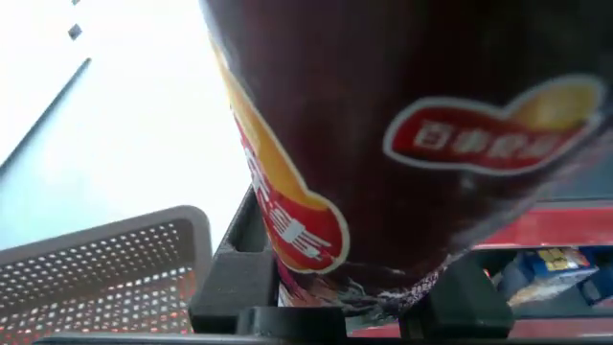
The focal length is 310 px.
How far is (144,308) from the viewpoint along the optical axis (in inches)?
14.52

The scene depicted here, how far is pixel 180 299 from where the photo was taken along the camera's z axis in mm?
373

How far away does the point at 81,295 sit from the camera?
0.373 metres

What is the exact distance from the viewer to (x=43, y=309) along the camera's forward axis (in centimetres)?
36.4

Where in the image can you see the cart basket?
(96, 268)

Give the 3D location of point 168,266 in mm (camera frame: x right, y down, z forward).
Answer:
(-172, 113, 389)

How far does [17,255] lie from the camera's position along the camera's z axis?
0.331m

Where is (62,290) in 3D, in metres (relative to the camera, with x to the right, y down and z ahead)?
(-0.287, 0.135, 0.365)

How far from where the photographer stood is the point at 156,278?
0.388 m

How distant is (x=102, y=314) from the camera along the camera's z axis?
0.364 meters

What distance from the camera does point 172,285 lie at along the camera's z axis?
1.252ft
